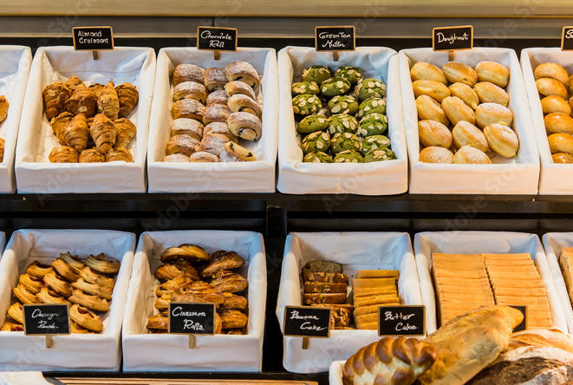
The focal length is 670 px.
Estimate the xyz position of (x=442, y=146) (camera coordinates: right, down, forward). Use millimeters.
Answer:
(726, -212, 3142)

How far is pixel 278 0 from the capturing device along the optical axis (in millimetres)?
3909

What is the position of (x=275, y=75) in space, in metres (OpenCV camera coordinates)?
(-0.06, -0.58, 3.33)

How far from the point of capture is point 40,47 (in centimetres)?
345

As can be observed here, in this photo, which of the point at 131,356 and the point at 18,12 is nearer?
the point at 131,356

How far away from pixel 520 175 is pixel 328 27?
3.92 ft

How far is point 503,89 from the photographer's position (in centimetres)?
337

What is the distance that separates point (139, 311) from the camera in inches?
114

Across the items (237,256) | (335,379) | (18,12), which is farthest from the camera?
(18,12)

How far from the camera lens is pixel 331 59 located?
3.48m

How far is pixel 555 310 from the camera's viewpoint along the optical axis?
290 cm

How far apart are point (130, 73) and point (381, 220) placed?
4.90 ft

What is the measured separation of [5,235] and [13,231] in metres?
0.04

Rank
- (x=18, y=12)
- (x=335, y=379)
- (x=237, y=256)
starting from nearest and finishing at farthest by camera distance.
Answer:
1. (x=335, y=379)
2. (x=237, y=256)
3. (x=18, y=12)

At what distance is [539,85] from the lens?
3335 mm

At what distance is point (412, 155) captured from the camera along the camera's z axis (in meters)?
3.02

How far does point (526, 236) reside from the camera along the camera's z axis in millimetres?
3242

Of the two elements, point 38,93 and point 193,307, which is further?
point 38,93

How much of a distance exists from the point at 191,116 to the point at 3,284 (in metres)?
1.15

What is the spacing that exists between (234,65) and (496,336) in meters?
1.80

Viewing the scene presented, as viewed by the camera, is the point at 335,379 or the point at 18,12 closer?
the point at 335,379

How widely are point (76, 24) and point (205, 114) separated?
123cm

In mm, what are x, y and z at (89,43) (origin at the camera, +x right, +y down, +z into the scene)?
(-995, -752, 3380)
